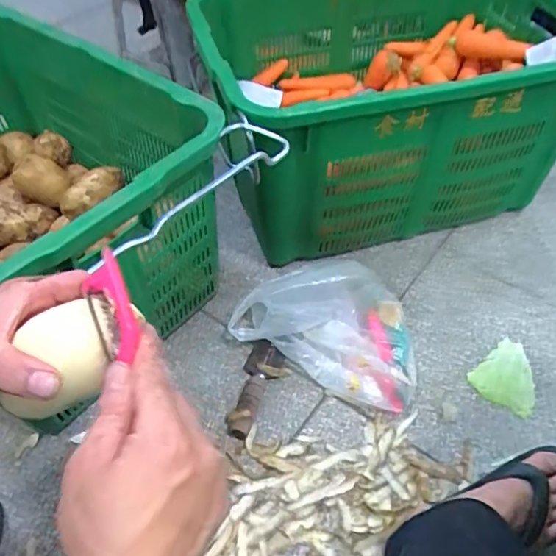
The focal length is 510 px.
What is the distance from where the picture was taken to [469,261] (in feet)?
3.306

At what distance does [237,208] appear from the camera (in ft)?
3.661

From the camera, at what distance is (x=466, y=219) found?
1026 mm

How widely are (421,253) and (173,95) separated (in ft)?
1.828

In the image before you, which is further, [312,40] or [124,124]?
[312,40]

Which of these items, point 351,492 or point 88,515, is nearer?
point 88,515

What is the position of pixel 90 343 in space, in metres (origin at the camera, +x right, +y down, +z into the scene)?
(-0.119, 0.042, 0.325)

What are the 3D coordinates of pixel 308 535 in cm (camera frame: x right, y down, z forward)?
(4.1, 34.7, 69.0)

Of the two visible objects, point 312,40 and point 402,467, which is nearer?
point 402,467

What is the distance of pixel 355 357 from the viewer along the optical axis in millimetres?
815

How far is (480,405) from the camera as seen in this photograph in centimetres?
80.8

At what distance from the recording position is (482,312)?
3.039 ft

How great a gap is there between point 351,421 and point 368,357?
0.337ft

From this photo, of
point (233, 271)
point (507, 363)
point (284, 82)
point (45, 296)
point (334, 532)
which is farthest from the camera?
point (284, 82)

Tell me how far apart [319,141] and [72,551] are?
664 mm

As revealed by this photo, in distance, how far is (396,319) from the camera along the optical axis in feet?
2.927

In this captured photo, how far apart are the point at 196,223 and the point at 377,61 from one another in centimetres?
68.9

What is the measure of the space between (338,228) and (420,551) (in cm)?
55.2

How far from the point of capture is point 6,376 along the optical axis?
0.304m

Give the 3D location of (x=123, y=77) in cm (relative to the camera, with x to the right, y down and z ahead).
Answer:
(-24.5, -31.7, 81.2)

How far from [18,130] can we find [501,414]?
43.38 inches

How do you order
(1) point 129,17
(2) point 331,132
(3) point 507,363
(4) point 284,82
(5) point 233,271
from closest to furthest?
(2) point 331,132, (3) point 507,363, (5) point 233,271, (4) point 284,82, (1) point 129,17

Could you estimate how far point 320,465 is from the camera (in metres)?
0.748
